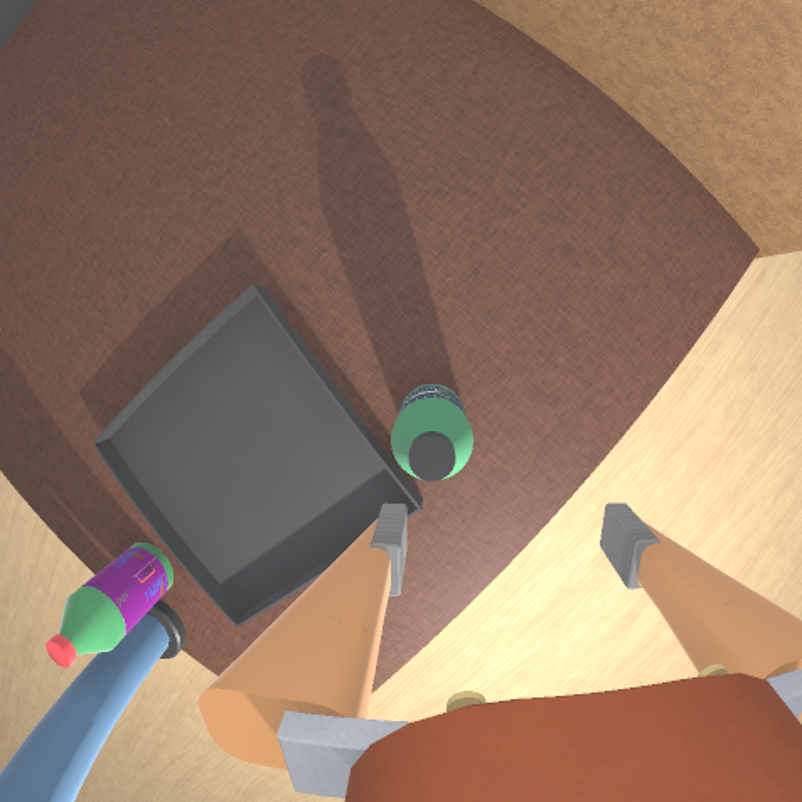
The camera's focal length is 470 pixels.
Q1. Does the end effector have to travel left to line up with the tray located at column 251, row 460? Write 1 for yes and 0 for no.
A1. 1

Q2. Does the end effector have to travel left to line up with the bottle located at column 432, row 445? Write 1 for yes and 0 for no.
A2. 1

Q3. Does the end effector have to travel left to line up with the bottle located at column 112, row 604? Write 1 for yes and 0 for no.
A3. 1

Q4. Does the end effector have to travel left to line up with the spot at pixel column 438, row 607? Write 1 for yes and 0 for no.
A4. 1

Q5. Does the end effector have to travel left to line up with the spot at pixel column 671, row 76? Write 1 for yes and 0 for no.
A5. 0

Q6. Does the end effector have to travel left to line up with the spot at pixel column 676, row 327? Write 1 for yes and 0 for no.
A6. 0

